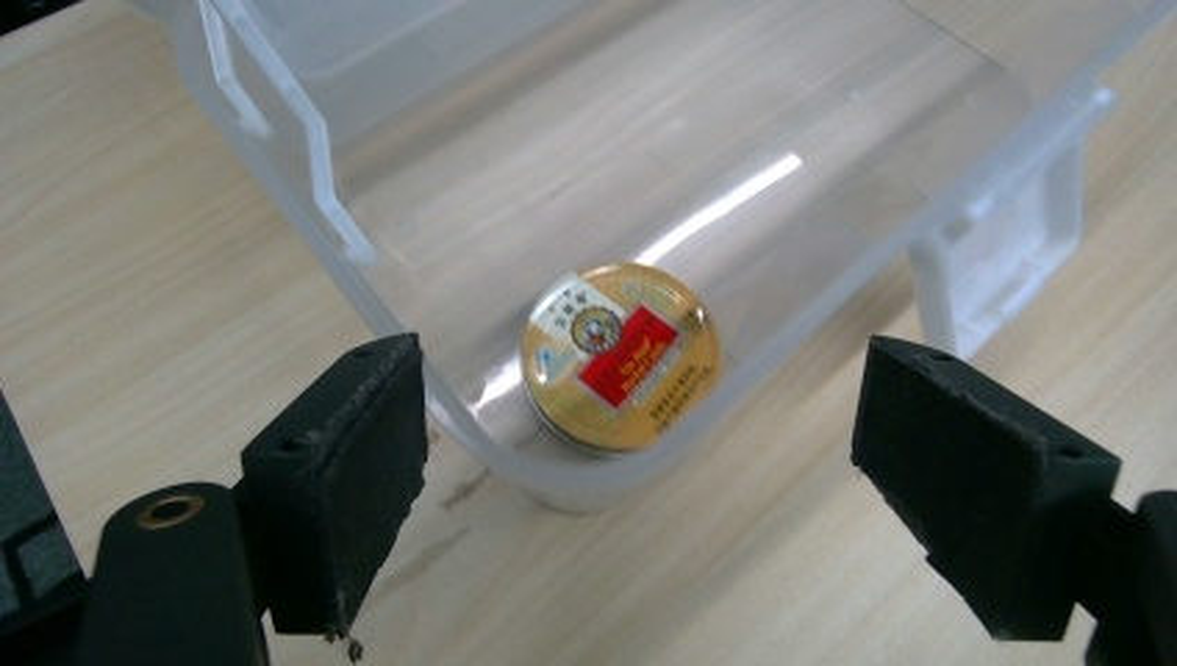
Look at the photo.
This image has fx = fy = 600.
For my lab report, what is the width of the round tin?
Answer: I'd put it at 7.0 centimeters.
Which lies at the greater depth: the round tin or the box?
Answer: The box lies farther out.
